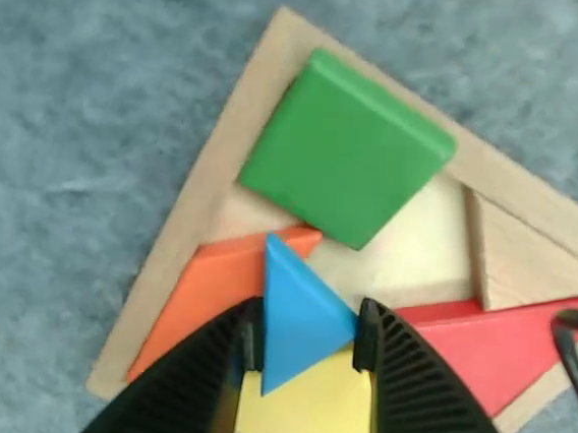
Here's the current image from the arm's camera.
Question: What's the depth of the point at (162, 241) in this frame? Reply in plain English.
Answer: Estimated at 11 cm.

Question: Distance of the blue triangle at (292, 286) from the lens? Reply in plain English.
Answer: Roughly 11 cm.

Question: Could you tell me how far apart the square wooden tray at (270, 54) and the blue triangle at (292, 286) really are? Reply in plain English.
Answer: Approximately 5 cm.

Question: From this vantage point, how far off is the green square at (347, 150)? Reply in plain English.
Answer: The green square at (347, 150) sits about 9 cm away.

